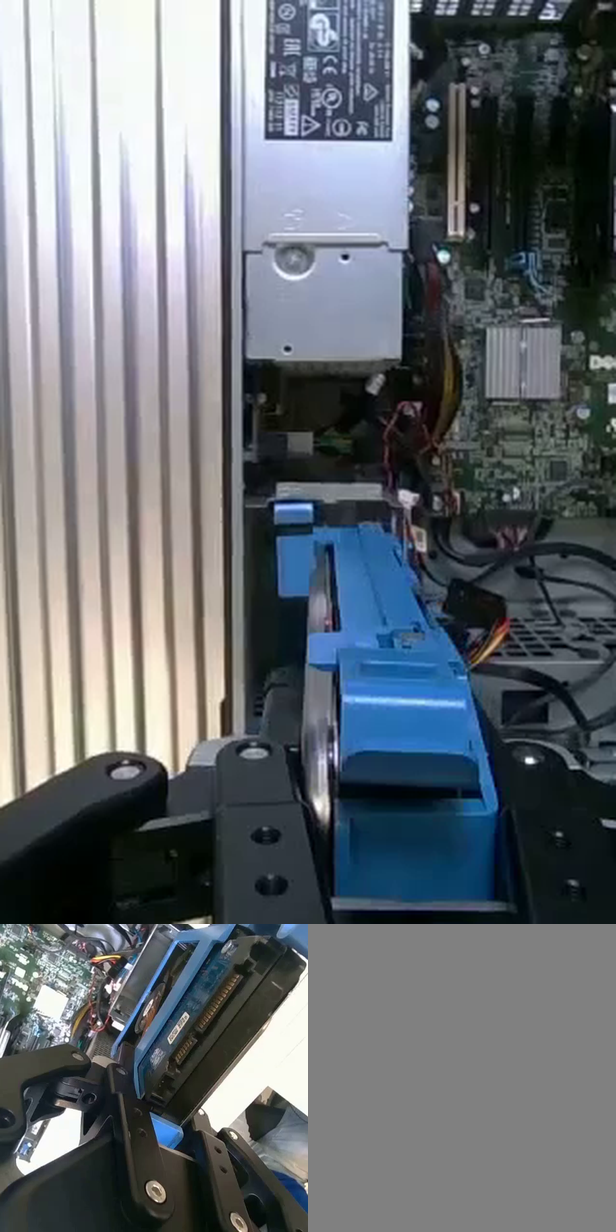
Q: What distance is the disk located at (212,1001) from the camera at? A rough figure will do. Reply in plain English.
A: The camera is 97 millimetres from the disk located at (212,1001).
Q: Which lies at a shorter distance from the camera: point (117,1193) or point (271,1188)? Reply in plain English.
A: The nearer one is point (117,1193).
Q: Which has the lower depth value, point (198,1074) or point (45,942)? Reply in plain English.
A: Going with point (198,1074).
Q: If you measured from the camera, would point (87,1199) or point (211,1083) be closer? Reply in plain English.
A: I'd say point (87,1199).
